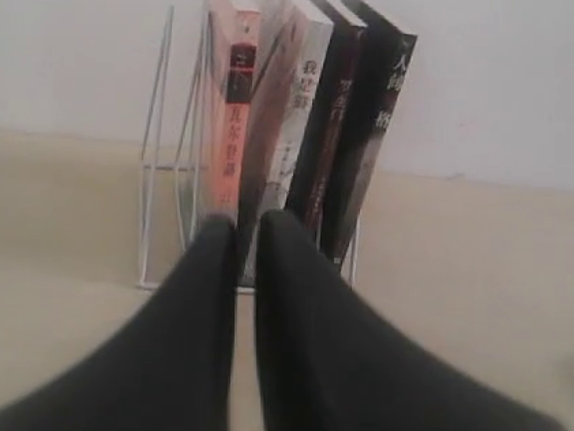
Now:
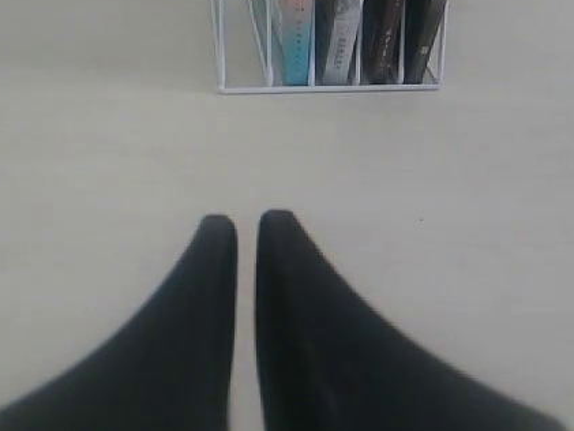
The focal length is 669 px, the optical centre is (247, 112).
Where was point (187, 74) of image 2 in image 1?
[108, 265]
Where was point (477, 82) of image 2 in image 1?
[385, 294]
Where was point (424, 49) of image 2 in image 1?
[337, 259]
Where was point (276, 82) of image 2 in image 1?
hidden
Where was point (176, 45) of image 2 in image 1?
[101, 234]
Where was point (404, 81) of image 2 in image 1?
hidden
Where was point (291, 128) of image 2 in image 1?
hidden
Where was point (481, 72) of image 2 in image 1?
[389, 284]
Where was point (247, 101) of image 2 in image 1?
hidden
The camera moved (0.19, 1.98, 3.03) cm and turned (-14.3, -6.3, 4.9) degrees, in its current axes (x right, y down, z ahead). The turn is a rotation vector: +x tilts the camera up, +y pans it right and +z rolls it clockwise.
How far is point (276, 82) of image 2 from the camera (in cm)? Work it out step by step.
Match in image 1: hidden, so can't triangulate
Estimated depth ≈ 48.8 cm
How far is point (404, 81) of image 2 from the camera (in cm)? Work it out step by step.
Match in image 1: hidden, so can't triangulate
Estimated depth ≈ 49.1 cm
